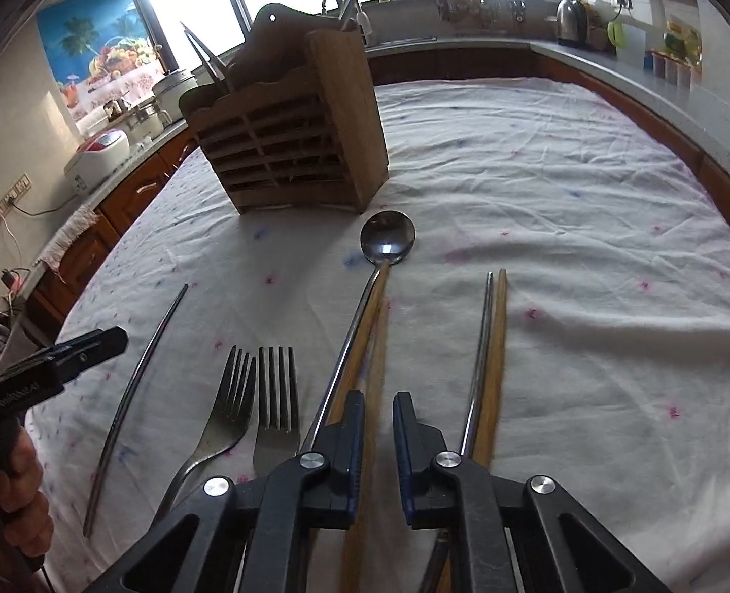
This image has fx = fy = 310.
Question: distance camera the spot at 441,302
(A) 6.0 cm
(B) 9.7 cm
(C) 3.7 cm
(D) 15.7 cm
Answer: (D)

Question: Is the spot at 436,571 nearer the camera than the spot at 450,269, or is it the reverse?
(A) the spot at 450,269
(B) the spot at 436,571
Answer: (B)

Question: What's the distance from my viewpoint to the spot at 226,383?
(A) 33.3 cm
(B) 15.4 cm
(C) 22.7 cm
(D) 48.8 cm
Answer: (B)

